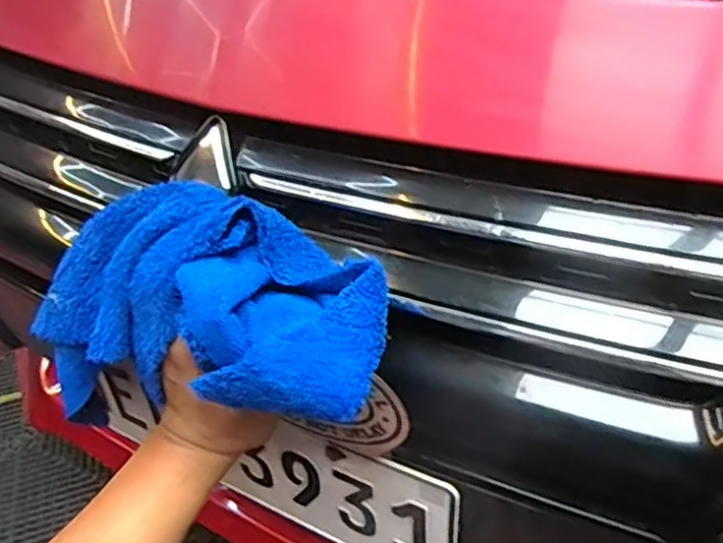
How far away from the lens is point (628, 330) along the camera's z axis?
36.9 centimetres

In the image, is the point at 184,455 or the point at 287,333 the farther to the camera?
the point at 184,455

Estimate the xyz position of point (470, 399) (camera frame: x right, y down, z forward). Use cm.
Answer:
(6.3, 7.4, 39.7)

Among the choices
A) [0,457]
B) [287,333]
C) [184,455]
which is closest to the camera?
[287,333]

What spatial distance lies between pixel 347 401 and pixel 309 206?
5.40 inches

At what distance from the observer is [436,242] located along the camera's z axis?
395mm

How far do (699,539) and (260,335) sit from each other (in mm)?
264

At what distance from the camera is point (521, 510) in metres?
0.422

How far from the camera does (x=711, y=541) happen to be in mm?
369

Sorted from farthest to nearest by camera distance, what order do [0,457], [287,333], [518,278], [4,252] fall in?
[0,457], [4,252], [518,278], [287,333]

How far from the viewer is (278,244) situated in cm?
38.1

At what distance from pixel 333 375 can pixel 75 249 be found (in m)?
0.226

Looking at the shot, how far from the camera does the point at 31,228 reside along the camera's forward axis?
678mm

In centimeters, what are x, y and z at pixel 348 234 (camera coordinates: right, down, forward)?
(-0.8, -2.2, 41.4)

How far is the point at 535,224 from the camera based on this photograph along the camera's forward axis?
365 mm

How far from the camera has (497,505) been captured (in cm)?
43.0

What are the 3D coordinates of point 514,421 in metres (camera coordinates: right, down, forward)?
(0.088, 0.086, 0.393)

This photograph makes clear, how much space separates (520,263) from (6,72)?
0.461 meters

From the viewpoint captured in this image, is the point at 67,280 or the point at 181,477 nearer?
the point at 181,477

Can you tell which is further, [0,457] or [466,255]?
[0,457]

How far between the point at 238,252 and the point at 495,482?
0.687 ft

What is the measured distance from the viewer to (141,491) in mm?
411

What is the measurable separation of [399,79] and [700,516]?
30.4 cm
